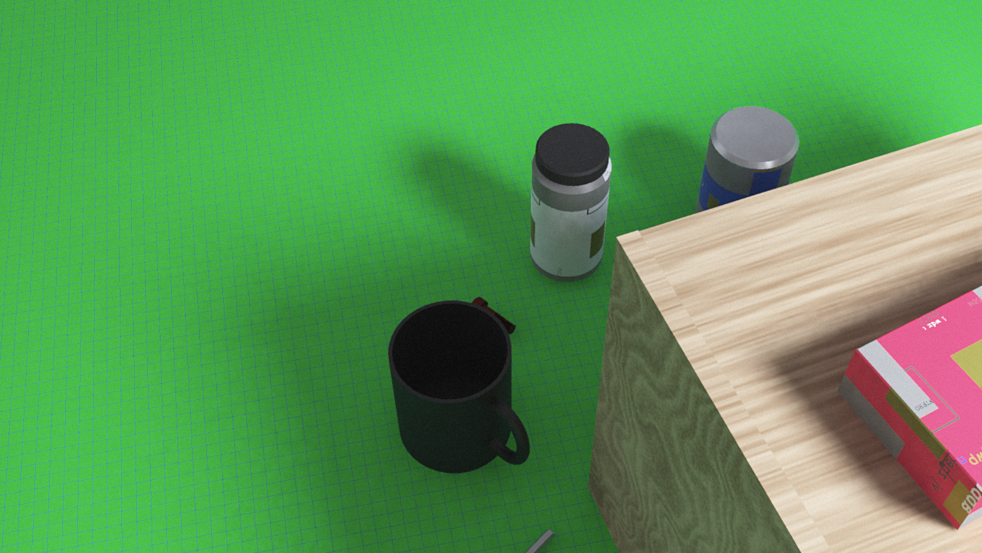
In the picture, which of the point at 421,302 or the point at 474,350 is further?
the point at 421,302

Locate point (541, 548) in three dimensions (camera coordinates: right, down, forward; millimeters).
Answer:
(38, 202, 854)

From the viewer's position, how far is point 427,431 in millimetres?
853

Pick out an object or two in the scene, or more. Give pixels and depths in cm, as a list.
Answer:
- mug [454,368]: 94.0 cm

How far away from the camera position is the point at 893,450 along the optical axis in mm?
559

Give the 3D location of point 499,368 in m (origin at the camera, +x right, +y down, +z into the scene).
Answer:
(0.007, 0.073, 0.902)

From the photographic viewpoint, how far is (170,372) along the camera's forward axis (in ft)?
3.146

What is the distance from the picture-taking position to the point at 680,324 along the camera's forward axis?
61.1 cm

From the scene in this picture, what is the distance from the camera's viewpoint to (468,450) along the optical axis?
0.873m

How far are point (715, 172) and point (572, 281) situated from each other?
15.4 cm

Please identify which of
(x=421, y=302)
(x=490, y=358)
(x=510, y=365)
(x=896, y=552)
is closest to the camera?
(x=896, y=552)

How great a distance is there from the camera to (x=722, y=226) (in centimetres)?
65.3

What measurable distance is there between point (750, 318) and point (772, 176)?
0.372 metres

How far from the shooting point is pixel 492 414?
0.850 m

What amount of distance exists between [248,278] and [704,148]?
1.472ft

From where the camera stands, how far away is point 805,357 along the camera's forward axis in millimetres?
598

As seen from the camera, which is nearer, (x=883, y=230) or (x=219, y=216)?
(x=883, y=230)

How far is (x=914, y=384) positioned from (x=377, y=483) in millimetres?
468
